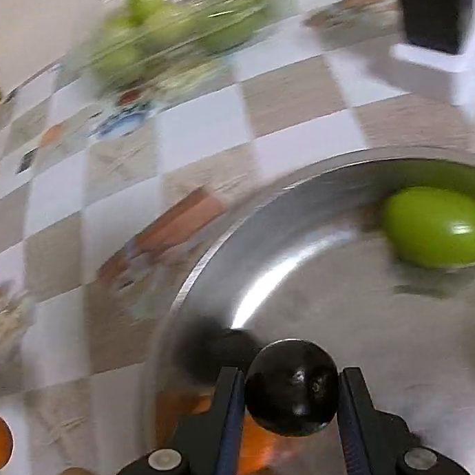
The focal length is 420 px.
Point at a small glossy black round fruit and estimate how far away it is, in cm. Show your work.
Position in the image: (292, 395)
Edges: (292, 339), (292, 437)
Apparent size = 437 - 339 = 98 px
Physical size ≈ 2.9 cm
Depth = focal length * physical size / apparent size = 420 * 2.9 / 98 = 12.4 cm
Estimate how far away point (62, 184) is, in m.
0.303
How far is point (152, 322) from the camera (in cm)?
23.6
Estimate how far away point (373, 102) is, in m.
0.251
